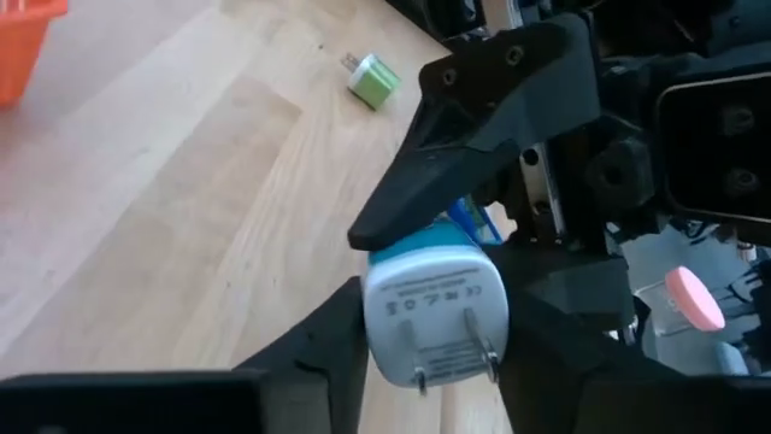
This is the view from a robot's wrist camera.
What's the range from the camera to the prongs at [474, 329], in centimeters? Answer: ~8.1 cm.
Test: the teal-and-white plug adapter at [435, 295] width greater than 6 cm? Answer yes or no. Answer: No.
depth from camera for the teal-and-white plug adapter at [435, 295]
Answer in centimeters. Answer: ~8.1 cm.
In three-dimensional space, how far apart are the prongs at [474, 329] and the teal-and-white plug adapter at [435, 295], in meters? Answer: ~0.011 m.
